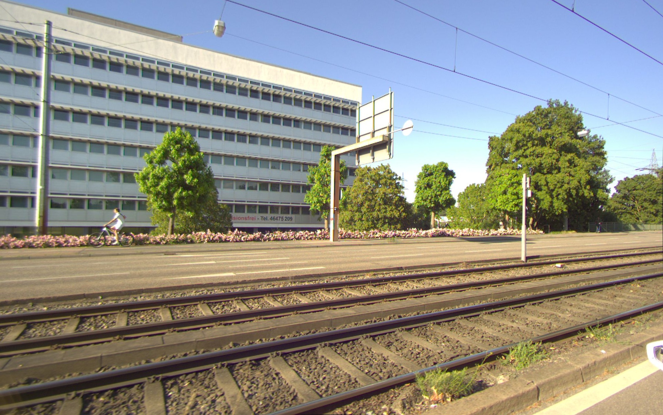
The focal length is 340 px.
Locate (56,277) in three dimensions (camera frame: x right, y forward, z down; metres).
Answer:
(-7.31, 8.94, 1.70)

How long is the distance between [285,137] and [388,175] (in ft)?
62.4

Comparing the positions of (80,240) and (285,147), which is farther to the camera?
(285,147)

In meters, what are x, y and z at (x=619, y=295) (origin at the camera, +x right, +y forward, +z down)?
(6.44, 7.68, 1.85)

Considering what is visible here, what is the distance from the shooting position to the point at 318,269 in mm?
10621

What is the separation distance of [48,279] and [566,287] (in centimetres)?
1276

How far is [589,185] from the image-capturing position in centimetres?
4017

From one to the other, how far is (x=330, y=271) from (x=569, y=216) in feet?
150

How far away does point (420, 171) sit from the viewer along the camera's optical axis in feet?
104

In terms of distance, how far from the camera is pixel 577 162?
127 feet

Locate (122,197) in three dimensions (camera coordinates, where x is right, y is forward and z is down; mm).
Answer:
(-27543, 44190, -1496)

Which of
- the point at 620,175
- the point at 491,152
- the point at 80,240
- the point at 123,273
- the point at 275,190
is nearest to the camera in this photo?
the point at 123,273

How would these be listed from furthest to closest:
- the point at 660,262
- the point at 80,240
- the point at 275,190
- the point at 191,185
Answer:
the point at 275,190 > the point at 191,185 > the point at 80,240 > the point at 660,262

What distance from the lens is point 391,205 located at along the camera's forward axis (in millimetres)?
42777

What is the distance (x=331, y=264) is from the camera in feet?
38.6

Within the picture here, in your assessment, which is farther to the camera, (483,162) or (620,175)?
(620,175)

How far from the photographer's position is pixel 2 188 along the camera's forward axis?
38558 millimetres

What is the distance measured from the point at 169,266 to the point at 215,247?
6400 mm

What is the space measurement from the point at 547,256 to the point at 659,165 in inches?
3475

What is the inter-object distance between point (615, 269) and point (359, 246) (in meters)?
11.0

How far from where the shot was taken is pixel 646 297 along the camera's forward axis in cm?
750

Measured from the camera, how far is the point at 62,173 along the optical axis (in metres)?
41.2

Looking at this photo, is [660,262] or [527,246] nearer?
[660,262]
